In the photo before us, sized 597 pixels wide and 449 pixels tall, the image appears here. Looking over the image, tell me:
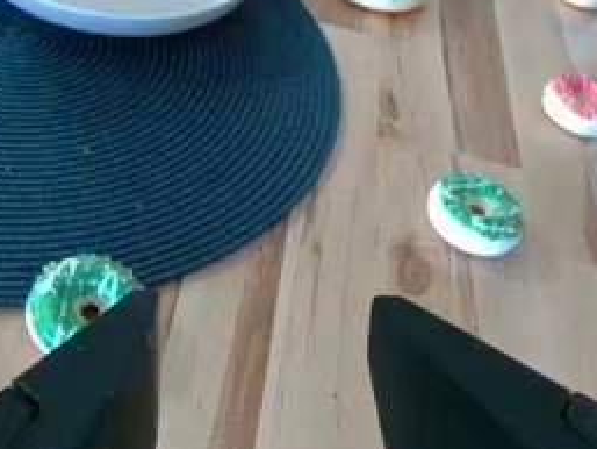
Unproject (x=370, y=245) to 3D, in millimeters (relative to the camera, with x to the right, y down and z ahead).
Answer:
(35, 10, 391)

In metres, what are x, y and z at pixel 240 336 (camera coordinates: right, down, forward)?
(-0.027, 0.049, 0.334)

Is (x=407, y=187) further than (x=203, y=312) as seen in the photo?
Yes

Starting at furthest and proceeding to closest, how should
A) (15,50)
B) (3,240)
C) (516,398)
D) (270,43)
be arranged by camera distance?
(270,43) → (15,50) → (3,240) → (516,398)

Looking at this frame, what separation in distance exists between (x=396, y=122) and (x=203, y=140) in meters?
0.127

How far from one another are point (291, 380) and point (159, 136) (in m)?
0.155

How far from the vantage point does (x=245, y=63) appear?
0.462 m

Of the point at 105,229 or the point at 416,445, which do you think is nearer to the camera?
the point at 416,445

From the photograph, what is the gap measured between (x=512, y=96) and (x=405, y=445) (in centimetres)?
45.8

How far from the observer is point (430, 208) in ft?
1.356

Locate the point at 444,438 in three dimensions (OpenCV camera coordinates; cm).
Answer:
(1.6, 2.3, 8.5)

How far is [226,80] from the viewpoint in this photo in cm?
44.7

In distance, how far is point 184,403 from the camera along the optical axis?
0.999ft

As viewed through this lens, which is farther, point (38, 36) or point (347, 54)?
point (347, 54)

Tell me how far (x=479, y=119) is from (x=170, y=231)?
0.231 m

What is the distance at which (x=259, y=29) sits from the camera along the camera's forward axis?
49.1 cm

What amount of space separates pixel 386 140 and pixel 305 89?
0.058 meters

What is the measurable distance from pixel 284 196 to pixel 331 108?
0.086 metres

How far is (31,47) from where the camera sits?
0.423 m

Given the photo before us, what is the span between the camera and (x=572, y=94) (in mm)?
505

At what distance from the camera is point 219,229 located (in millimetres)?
369

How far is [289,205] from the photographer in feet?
1.288

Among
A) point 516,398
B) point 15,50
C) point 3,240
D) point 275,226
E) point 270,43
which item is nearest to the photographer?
point 516,398
